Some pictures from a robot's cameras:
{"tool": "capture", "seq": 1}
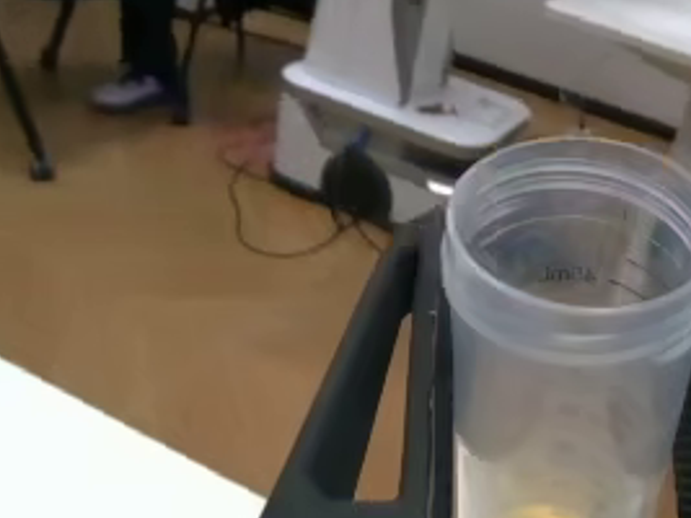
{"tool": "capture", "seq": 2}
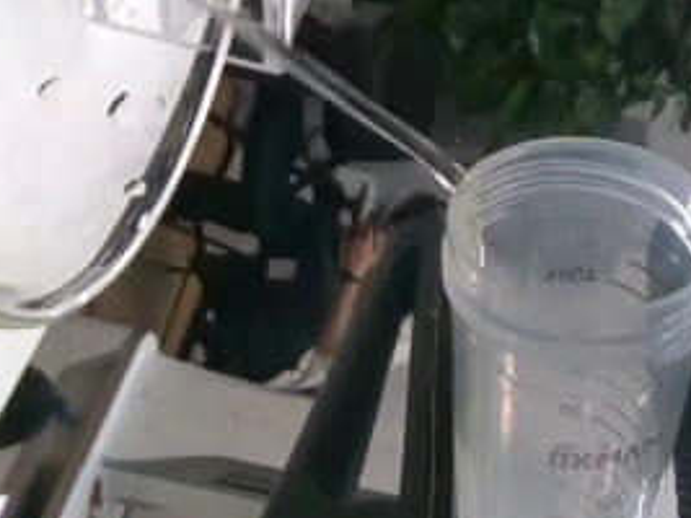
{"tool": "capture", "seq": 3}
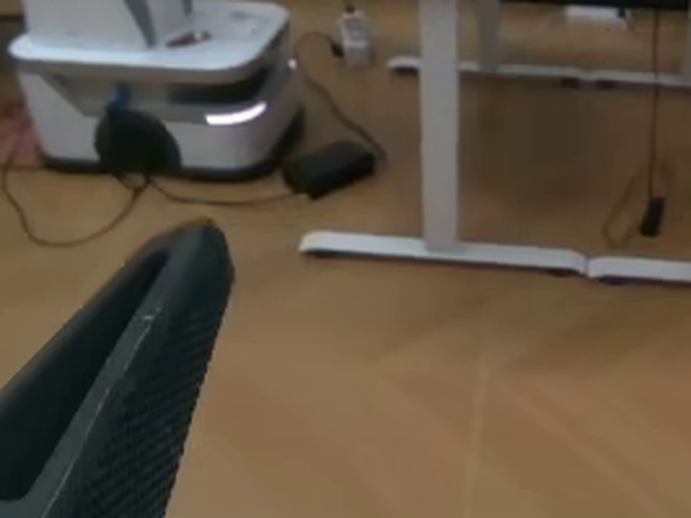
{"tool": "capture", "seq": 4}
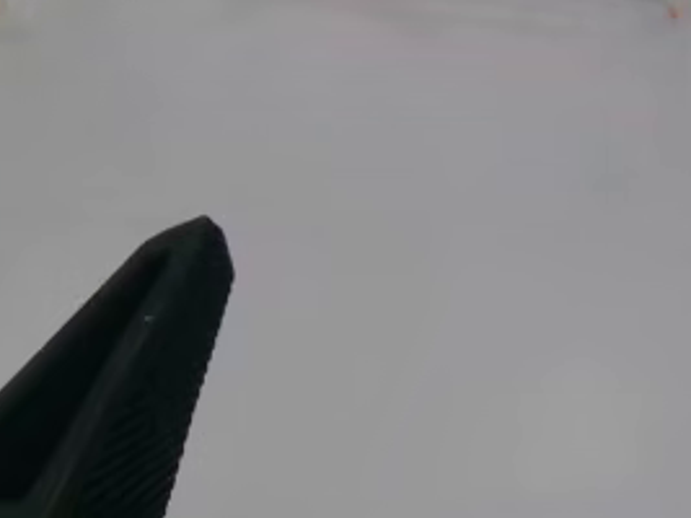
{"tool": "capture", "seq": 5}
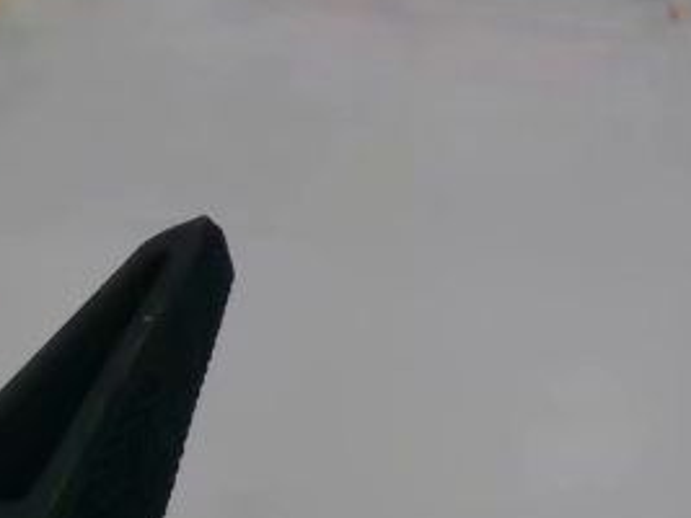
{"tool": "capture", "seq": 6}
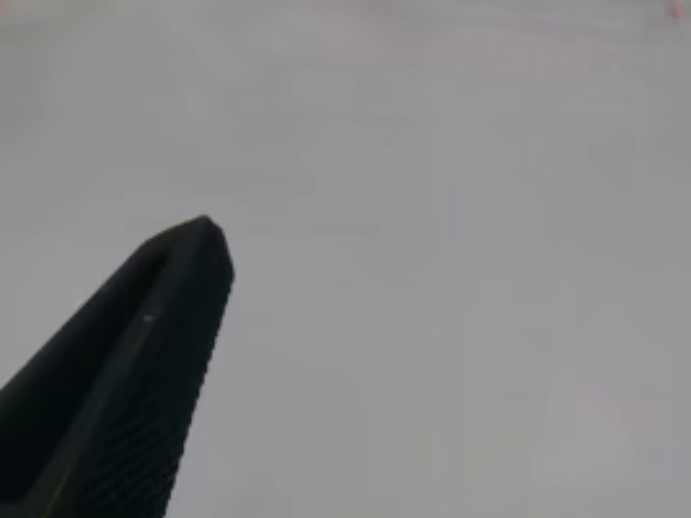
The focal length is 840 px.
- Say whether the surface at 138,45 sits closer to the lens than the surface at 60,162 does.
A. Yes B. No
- B. No
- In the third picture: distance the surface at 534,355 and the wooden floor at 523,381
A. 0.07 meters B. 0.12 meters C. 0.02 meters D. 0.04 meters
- A. 0.07 meters
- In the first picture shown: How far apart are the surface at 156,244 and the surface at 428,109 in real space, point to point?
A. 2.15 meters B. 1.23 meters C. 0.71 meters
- C. 0.71 meters
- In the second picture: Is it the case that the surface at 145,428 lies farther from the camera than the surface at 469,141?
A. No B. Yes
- A. No
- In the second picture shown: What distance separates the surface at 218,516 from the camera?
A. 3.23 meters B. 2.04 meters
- B. 2.04 meters
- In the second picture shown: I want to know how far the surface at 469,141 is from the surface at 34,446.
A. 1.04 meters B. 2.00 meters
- B. 2.00 meters
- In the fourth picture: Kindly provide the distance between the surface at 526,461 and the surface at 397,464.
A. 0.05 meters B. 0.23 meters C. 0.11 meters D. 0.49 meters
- A. 0.05 meters
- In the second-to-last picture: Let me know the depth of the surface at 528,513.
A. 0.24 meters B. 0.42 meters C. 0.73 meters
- A. 0.24 meters
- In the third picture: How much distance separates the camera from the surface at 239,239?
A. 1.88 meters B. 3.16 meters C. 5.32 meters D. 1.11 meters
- A. 1.88 meters
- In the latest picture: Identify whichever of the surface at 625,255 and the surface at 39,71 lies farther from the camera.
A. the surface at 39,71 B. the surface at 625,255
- A. the surface at 39,71
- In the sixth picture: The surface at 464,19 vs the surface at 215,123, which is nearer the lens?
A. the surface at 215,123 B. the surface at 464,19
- A. the surface at 215,123
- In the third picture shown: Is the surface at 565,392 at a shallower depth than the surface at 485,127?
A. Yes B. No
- A. Yes
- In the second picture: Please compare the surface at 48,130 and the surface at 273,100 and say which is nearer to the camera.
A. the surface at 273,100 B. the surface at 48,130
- B. the surface at 48,130
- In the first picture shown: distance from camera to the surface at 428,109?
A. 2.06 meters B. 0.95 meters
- A. 2.06 meters
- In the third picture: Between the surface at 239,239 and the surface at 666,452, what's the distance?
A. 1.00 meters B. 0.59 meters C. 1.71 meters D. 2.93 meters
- A. 1.00 meters
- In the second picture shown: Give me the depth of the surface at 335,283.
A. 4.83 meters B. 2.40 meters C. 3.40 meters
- B. 2.40 meters
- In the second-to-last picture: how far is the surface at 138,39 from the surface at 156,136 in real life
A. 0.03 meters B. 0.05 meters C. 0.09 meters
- C. 0.09 meters
